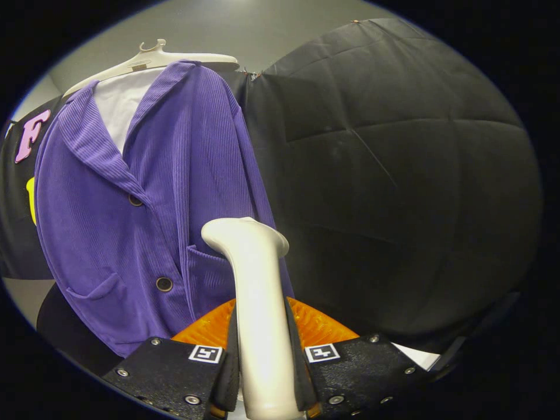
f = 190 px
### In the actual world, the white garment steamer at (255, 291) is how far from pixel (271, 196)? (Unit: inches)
About 33 inches

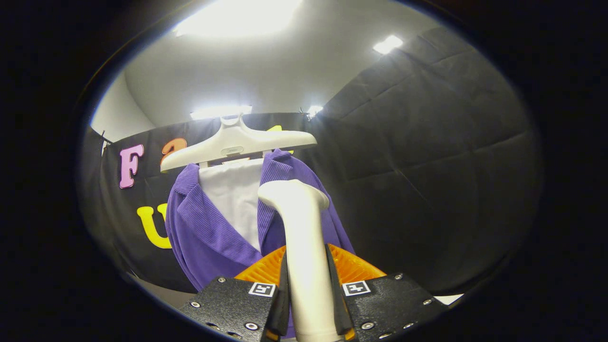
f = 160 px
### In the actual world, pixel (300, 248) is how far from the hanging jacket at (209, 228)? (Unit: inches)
About 8 inches

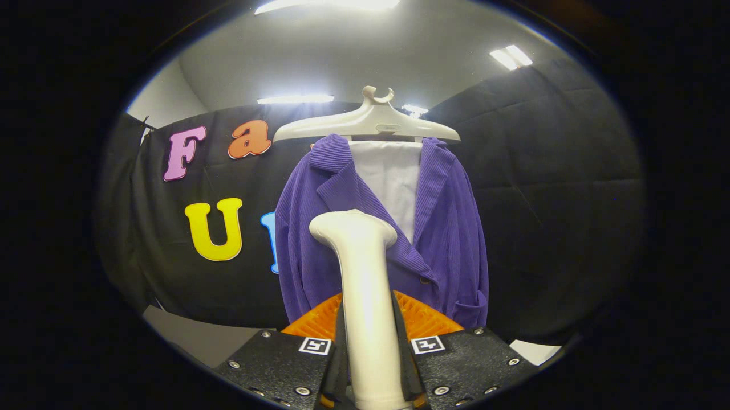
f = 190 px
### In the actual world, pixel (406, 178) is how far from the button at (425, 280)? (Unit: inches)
About 8 inches

